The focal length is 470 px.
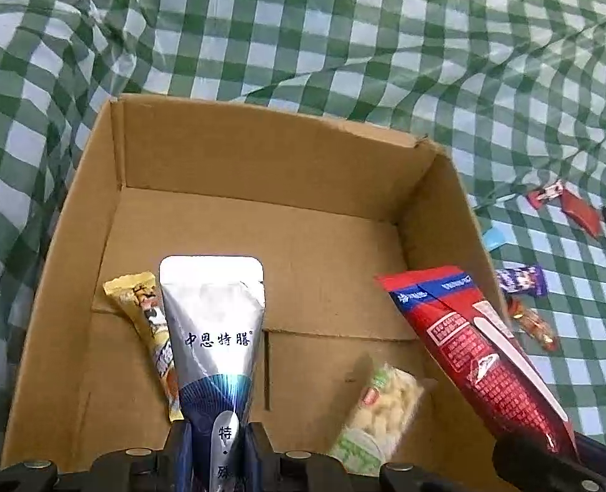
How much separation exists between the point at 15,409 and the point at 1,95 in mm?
246

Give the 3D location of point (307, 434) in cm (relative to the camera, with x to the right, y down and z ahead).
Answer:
(0.6, 12.8, 30.0)

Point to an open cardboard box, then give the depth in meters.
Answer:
[83,252], 0.281 meters

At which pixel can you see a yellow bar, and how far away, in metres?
[139,308], 0.291 metres

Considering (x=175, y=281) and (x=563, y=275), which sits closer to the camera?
(x=175, y=281)

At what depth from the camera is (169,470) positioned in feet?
0.293

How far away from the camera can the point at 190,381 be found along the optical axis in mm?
140

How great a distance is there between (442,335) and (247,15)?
486mm

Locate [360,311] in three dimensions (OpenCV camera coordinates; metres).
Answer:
(0.047, 0.052, 0.370)

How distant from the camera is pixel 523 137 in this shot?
0.575 metres

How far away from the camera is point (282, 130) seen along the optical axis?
1.176 feet

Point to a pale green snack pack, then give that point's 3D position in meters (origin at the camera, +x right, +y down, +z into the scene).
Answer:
(382, 402), at (0.055, 0.102, 0.294)

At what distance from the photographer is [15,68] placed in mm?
308

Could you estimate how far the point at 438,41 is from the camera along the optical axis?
20.72 inches

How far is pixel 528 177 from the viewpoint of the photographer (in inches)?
22.37

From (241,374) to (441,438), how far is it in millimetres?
231

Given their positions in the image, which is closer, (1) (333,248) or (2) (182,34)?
(1) (333,248)

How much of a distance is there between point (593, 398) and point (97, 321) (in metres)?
0.485

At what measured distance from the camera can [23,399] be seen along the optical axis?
17.7 cm

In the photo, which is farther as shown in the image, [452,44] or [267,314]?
[452,44]
